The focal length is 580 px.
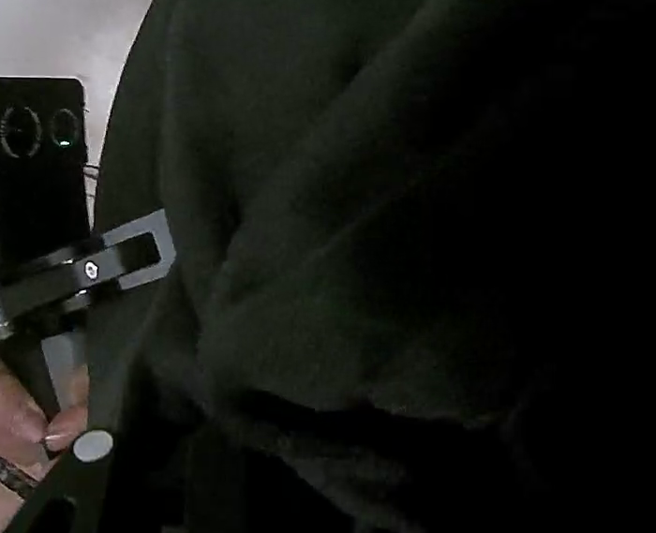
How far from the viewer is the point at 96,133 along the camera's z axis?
1.667 m

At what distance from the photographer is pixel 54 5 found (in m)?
1.212

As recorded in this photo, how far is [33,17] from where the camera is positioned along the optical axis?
4.098ft

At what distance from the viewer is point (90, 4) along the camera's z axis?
3.962ft

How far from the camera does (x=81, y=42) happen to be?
1324mm

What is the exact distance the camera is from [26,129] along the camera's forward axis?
0.778 ft

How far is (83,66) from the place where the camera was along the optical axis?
140.6 centimetres
